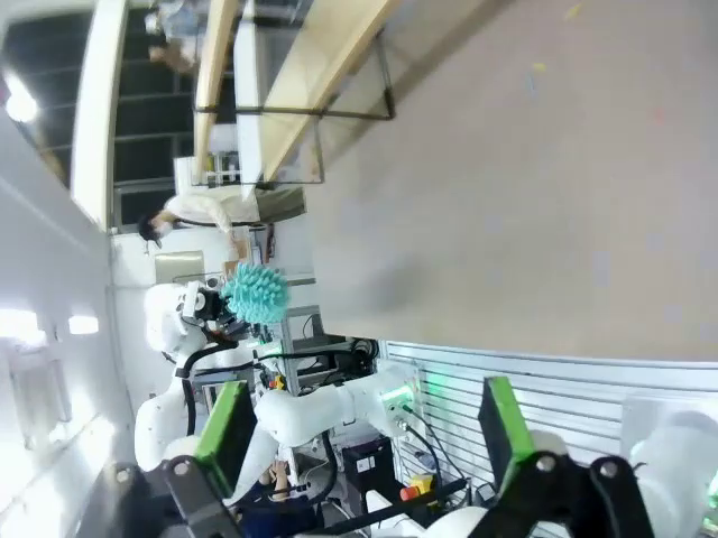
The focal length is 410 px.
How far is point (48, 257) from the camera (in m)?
2.83
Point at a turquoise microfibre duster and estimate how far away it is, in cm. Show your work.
Pixel: (258, 291)
Endpoints: (246, 321), (264, 267)
Apparent size = √((264 − 246)² + (321 − 267)²) = 57 px
Actual size ≈ 10.6 cm
Depth = focal length × actual size ÷ apparent size = 410 × 10.6 ÷ 57 = 76.2 cm
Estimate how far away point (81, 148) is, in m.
4.20
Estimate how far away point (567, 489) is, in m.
0.08
